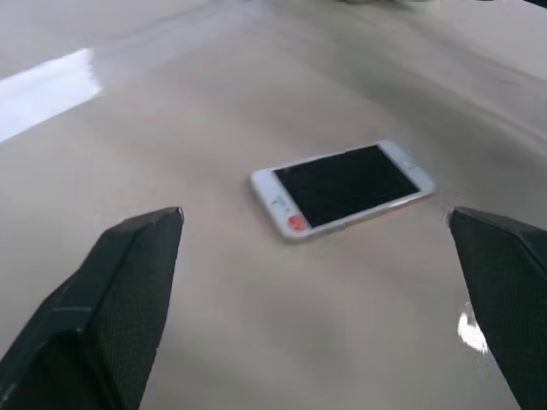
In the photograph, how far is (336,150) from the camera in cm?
26.7

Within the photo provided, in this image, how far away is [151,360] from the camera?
0.08 meters

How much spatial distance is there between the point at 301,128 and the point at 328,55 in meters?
0.12

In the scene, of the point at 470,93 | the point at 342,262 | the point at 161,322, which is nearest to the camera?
the point at 161,322

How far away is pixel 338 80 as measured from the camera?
0.33 m

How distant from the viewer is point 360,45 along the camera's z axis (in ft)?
1.25

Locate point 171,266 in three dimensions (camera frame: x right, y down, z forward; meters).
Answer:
(-0.024, 0.015, 0.094)

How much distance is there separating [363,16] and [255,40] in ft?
0.53

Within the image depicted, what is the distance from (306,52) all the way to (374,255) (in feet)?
0.71

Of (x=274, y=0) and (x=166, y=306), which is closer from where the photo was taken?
(x=166, y=306)

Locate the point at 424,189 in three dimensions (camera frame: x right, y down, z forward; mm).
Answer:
(100, -10, 255)

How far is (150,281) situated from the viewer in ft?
0.26

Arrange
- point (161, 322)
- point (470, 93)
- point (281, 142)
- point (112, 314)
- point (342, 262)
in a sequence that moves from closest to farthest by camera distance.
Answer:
point (112, 314)
point (161, 322)
point (342, 262)
point (281, 142)
point (470, 93)

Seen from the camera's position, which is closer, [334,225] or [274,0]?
[334,225]

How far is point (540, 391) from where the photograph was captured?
65 mm

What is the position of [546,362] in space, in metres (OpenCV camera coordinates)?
(0.046, 0.027, 0.063)

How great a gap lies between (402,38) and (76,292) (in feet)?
1.43

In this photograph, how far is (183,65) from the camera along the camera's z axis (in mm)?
306

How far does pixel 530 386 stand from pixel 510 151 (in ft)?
0.94

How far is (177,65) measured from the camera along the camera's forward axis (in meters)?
0.30

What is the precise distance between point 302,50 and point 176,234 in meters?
0.30

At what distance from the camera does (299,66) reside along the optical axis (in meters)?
0.33

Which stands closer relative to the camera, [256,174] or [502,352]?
[502,352]
